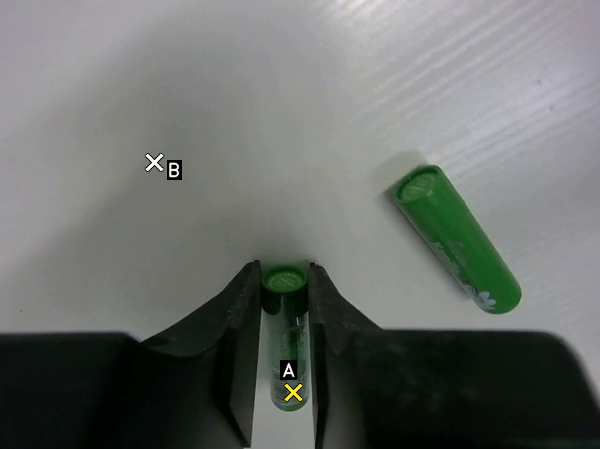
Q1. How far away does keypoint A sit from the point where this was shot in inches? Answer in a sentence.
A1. Measured from the camera, keypoint A is 6.0 in away.

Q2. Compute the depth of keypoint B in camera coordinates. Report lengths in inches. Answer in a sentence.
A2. The photo places keypoint B at a depth of 5.1 in.

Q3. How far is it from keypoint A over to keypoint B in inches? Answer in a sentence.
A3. As the crow flies, keypoint A to keypoint B is 4.2 in.

